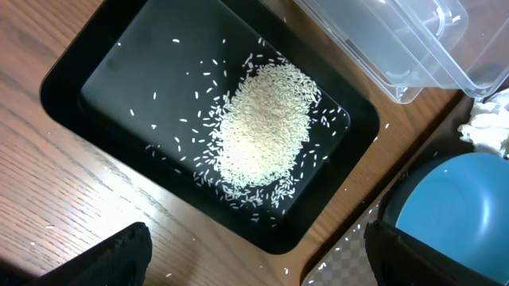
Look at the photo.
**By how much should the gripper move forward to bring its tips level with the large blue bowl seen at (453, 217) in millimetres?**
200

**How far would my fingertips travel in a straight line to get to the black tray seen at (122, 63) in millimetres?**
225

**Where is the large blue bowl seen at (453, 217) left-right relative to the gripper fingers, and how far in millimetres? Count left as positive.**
-270

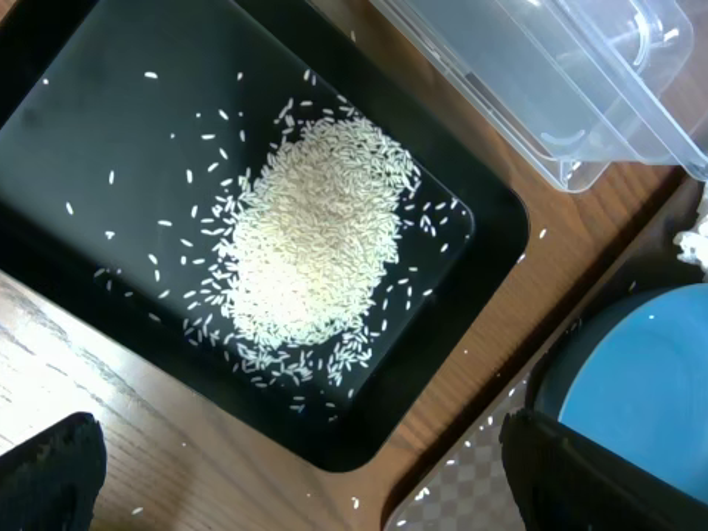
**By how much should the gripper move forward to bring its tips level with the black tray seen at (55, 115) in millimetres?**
183

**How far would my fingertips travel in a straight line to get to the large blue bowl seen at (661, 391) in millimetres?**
370

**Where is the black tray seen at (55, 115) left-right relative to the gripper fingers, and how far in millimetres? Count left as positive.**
+126

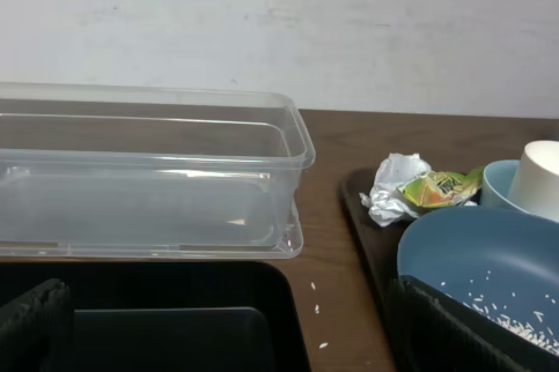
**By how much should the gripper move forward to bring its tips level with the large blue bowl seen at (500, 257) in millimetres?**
187

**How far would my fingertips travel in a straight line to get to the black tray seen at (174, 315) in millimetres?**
200

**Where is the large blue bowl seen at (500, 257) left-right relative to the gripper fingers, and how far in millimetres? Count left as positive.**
-239

